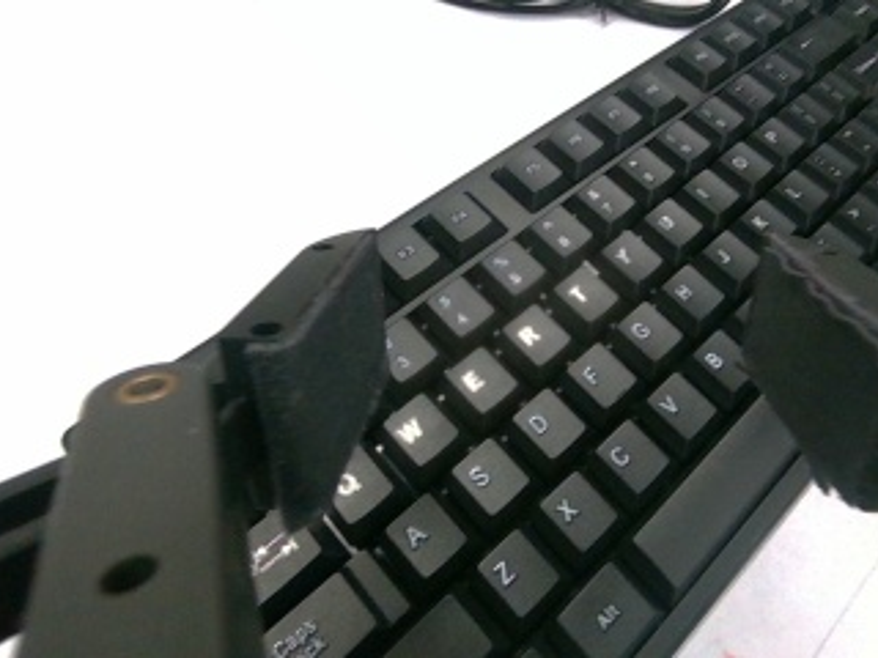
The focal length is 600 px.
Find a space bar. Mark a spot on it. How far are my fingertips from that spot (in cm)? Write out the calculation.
Where the fingertips would meet: pixel (553, 303), depth ~ 10.8 cm
Space bar: pixel (690, 527), depth ~ 13.6 cm
Ahead = object depth - fingertip depth = 13.6 - 10.8 = 2.8 cm
Right of the fingertips ~ 3.3 cm
Down from the fingertips ~ 5.0 cm
Straight-line distance = sqrt(ahead**2 + right**2 + down**2) = sqrt(2.8**2 + 3.3**2 + 5.0**2) = 6.6 cm
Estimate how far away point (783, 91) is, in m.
0.208
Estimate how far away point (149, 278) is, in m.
0.172
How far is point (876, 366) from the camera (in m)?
0.076
